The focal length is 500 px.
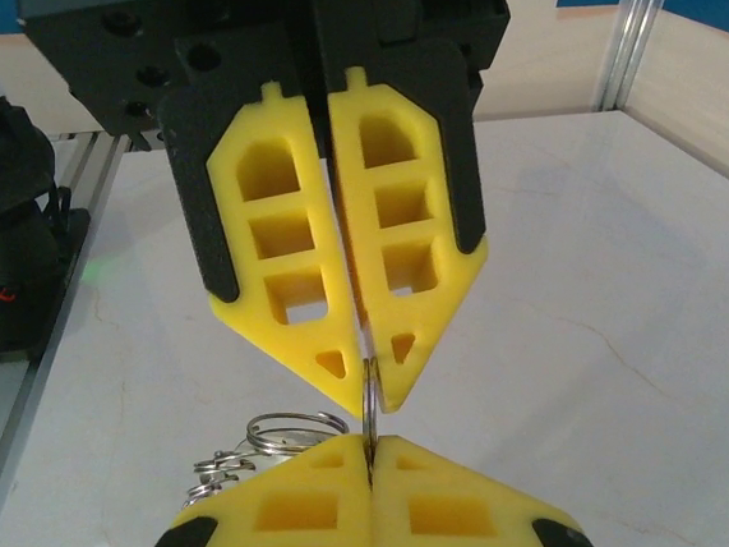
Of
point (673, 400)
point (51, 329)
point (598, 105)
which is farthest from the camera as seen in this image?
point (598, 105)

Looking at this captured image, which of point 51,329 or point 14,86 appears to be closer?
point 51,329

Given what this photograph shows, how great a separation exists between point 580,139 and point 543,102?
0.158m

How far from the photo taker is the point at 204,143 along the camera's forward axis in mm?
90

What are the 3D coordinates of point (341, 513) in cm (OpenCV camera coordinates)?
(-0.3, 3.2, 6.6)

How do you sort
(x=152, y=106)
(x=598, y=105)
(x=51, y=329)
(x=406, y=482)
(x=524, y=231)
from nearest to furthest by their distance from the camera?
(x=406, y=482) < (x=152, y=106) < (x=51, y=329) < (x=524, y=231) < (x=598, y=105)

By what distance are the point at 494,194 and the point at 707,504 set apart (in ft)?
1.158

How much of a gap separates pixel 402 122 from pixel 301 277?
0.035 metres

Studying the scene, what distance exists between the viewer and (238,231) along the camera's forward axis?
0.092m

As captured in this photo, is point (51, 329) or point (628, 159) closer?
point (51, 329)

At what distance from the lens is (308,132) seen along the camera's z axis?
92 millimetres

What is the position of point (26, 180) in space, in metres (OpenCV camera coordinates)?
(-0.248, -0.068, 0.365)

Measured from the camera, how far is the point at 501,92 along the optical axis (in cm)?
76.8

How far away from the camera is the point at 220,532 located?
6.1cm

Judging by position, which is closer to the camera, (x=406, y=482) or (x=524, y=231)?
(x=406, y=482)

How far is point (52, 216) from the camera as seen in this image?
1.486 feet

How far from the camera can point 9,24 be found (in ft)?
1.892

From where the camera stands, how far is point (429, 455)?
0.271ft

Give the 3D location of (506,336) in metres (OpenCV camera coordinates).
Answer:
(0.110, 0.049, 0.387)

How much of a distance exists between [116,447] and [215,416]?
0.061 m

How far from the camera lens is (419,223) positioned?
0.314 ft

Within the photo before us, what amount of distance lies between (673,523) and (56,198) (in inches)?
19.83
